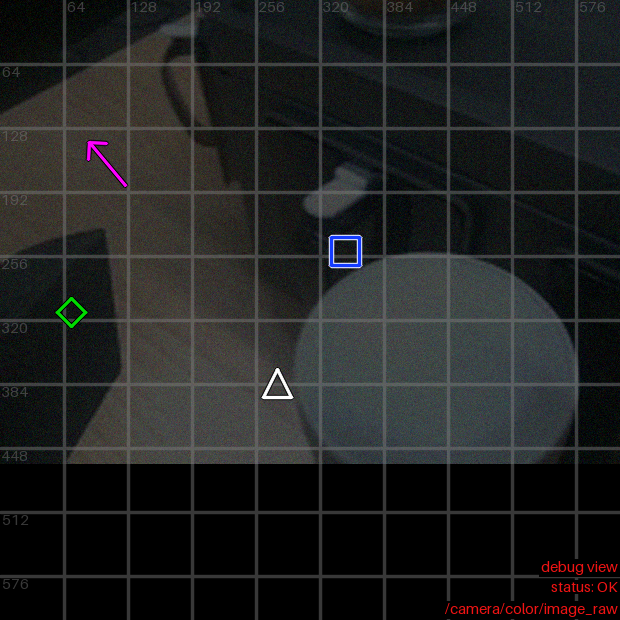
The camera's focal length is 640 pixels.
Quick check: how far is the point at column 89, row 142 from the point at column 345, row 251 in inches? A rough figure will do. roughly 14 inches
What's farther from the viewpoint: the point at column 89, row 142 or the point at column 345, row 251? the point at column 89, row 142
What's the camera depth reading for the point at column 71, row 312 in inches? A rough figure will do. roughly 3 inches
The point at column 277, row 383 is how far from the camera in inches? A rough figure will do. roughly 13 inches
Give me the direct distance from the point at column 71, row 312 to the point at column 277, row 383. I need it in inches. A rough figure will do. roughly 10 inches
